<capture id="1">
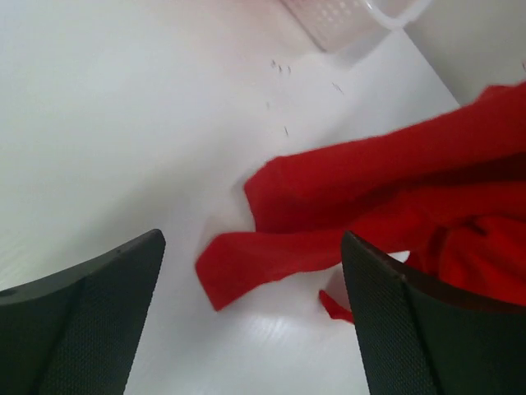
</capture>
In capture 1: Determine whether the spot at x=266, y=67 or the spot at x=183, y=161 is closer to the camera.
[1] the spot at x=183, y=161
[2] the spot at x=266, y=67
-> 1
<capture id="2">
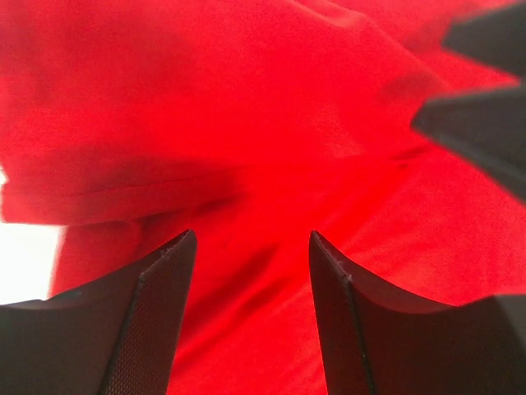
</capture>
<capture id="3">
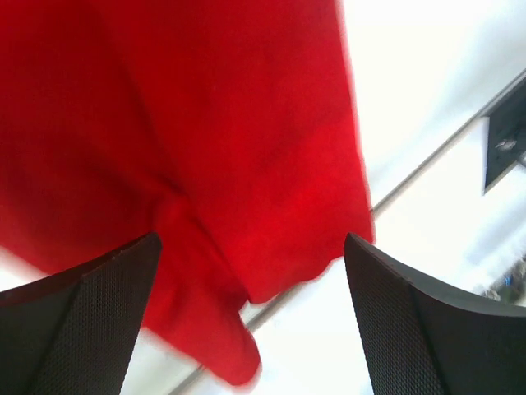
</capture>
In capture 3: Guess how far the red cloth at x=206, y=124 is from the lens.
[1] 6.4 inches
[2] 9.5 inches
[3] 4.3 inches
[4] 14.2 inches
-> 1
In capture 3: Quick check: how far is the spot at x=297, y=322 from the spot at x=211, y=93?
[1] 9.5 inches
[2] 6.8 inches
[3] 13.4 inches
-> 1
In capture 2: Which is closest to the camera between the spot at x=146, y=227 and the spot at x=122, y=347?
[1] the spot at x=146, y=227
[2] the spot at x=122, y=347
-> 2
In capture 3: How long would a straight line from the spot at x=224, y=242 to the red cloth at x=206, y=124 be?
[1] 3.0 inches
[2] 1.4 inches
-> 1
